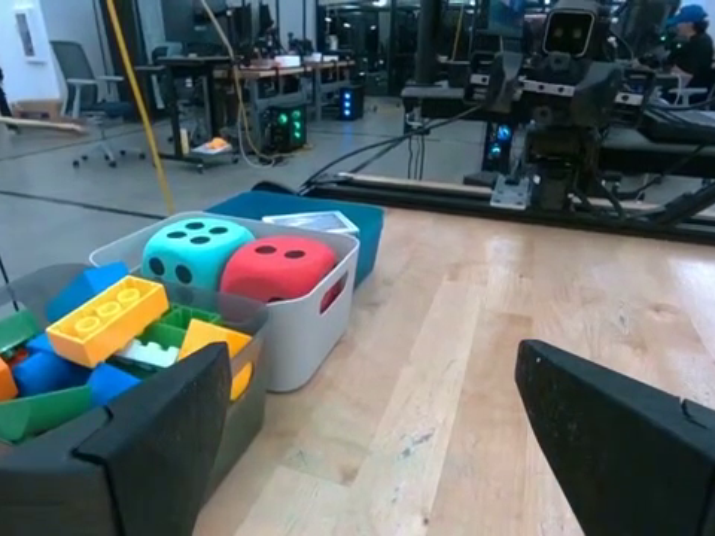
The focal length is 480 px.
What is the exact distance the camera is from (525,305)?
0.488m

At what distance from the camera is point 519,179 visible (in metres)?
0.838

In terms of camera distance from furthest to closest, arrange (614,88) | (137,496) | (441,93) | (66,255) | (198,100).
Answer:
(198,100) → (66,255) → (441,93) → (614,88) → (137,496)

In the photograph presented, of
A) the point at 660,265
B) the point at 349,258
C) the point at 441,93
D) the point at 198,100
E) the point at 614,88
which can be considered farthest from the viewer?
the point at 198,100

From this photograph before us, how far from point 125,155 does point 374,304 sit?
501.0 centimetres

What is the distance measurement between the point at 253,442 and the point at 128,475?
264 mm

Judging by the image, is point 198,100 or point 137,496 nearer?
point 137,496

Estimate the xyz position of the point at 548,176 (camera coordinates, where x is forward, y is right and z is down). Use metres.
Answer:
(0.699, 0.269, -0.129)

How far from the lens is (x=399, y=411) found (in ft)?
1.121

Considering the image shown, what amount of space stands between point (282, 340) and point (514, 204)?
512 mm

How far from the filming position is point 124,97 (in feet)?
15.520

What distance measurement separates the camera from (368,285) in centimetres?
51.9

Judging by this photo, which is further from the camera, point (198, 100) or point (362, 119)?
point (362, 119)

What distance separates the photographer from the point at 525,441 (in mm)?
320

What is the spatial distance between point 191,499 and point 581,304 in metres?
0.483

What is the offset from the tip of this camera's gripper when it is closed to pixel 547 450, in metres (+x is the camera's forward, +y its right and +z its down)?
(-0.013, 0.034, 0.016)

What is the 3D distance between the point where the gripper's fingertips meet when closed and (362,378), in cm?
27.2

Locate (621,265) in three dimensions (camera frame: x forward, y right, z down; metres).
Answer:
(0.587, 0.310, -0.003)

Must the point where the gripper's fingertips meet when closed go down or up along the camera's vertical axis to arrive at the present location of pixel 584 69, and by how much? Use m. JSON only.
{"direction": "up", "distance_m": 0.225}

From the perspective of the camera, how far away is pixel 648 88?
49.1cm

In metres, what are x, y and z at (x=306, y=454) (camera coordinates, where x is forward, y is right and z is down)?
(0.301, -0.033, 0.118)

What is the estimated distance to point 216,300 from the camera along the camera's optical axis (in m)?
0.318

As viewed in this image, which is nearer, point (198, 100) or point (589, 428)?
point (589, 428)

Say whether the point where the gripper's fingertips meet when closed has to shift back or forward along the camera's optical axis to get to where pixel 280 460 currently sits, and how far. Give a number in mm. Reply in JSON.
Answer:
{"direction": "forward", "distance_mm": 187}

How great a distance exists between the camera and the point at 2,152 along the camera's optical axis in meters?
4.740

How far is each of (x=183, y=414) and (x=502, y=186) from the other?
2.592 ft

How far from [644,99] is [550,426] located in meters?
0.511
